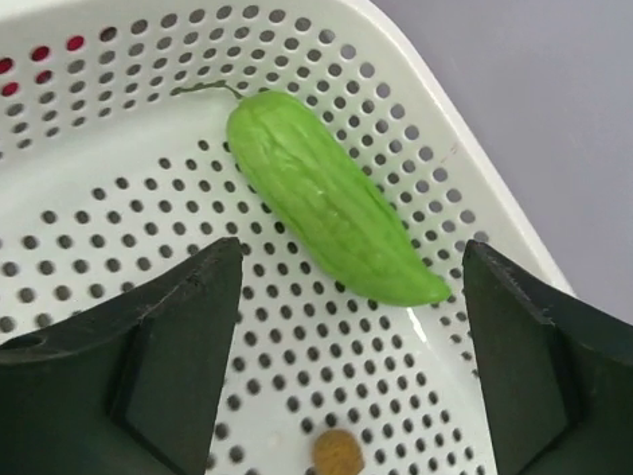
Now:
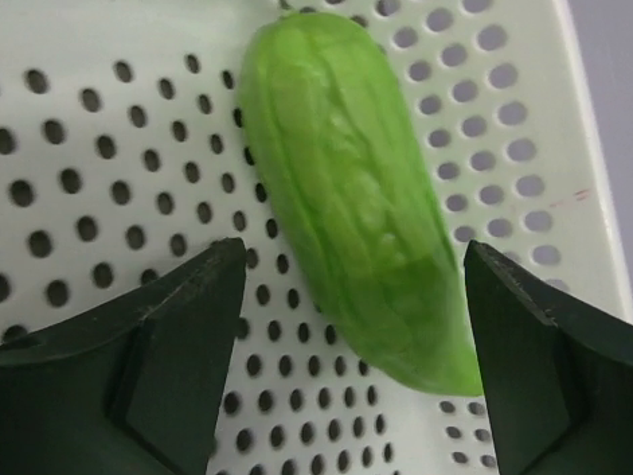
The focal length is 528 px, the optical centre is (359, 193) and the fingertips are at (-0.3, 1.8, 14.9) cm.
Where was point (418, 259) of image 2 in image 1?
[357, 221]
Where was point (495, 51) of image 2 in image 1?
[372, 78]
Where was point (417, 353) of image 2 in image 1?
[377, 277]
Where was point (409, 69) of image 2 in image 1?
[334, 103]
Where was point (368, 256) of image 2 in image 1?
[323, 226]
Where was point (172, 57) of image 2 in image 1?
[190, 145]
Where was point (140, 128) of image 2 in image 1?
[181, 190]
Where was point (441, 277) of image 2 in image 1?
[379, 228]
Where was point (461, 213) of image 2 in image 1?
[398, 183]
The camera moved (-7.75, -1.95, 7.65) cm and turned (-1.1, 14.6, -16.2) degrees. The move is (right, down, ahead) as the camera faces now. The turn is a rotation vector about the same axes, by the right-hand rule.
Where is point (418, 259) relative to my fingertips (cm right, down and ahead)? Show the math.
Same point in image 1: (357, 221)
Lens distortion: small
Corrected for the turn = (357, 221) rotated by (1.1, -14.6, 16.2) degrees = (215, 191)
Disparity in x = 215 - 418 = -203 px
Pixels from centre = 215 - 359 = -144 px
Depth = (focal length * move right - pixels from centre * move ahead) / disparity = (528 * (-7.75) - (-144) * 7.65) / (-203) = (-4092 - (-1101.6)) / (-203) = -2990.4 / (-203) = 14.7 cm
Right of the camera = (x - centre x) * depth / focal length = (418 - 359) * 14.7 / 528 = 1.6 cm
Down from the camera = (y - centre y) * depth / focal length = (259 - 193) * 14.7 / 528 = 1.8 cm
From the fingertips = (right, down, depth) - fingertips = (1.6, 1.8, 14.7) - (-0.3, 1.8, 14.9) = (1.9, 0.0, -0.2) cm
Would closing now pinch that exact spot? yes
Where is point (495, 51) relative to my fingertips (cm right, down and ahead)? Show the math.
Same point in image 1: (372, 78)
Lens distortion: small
Corrected for the turn = (372, 78) rotated by (1.1, -14.6, 16.2) degrees = (271, 54)
Disparity in x = 271 - 495 = -224 px
Pixels from centre = 271 - 359 = -88 px
Depth = (focal length * move right - pixels from centre * move ahead) / disparity = (528 * (-7.75) - (-88) * 7.65) / (-224) = (-4092 - (-673.2)) / (-224) = -3418.8 / (-224) = 15.3 cm
Right of the camera = (x - centre x) * depth / focal length = (495 - 359) * 15.3 / 528 = 3.9 cm
Down from the camera = (y - centre y) * depth / focal length = (51 - 193) * 15.3 / 528 = -4.1 cm
From the fingertips = (right, down, depth) - fingertips = (3.9, -4.1, 15.3) - (-0.3, 1.8, 14.9) = (4.2, -5.9, 0.4) cm
Would closing now pinch that exact spot? no
